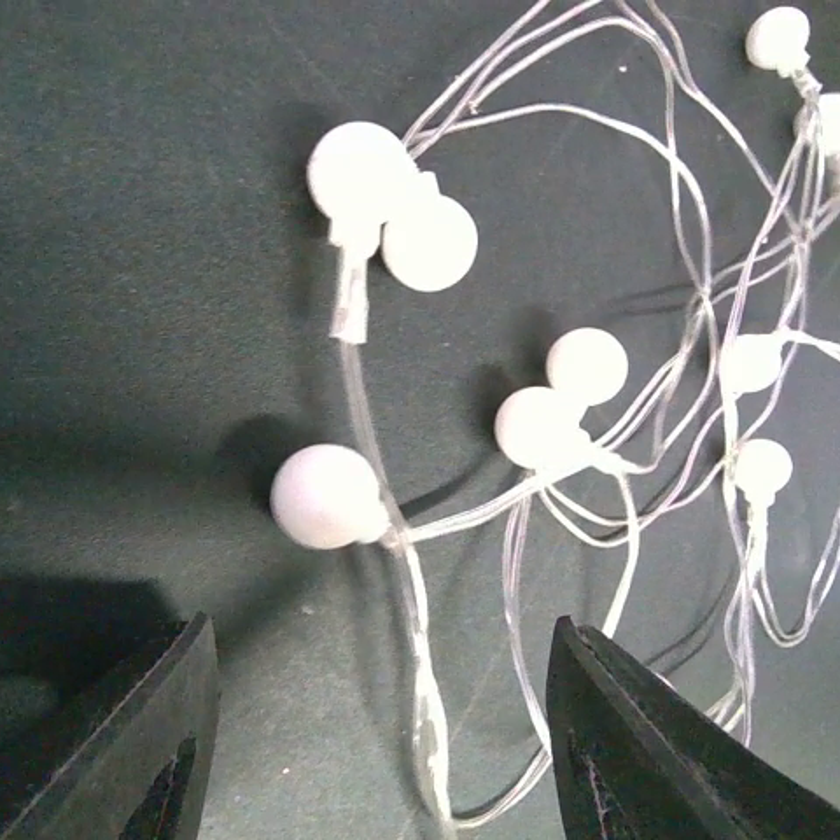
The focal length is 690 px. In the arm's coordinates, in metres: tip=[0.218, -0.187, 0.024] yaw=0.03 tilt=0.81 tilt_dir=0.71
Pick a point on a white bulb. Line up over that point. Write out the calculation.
White bulb: at (326, 497)
Going straight down, the gripper lands at: (312, 632)
Offset right in the picture ≈ -0.004 m
Offset up in the picture ≈ 0.022 m
Picture right, in the arm's axes = (cos(yaw), sin(yaw)) = (cos(0.03), sin(0.03)) = (1.000, 0.030)
Picture up, in the arm's axes = (-sin(yaw), cos(yaw)) = (-0.030, 1.000)
Move = offset right × picture right + offset up × picture up = -0.004 × (1.000, 0.030) + 0.022 × (-0.030, 1.000) = (-0.005, 0.022) m
Goal = tip + move = (0.218, -0.187) + (-0.005, 0.022) = (0.213, -0.165) m
Distance to move = √((-0.005)² + 0.022²) = 0.023 m
Lined up to begin with (within 0.02 m)? 0.023 ≥ 0.02, so no
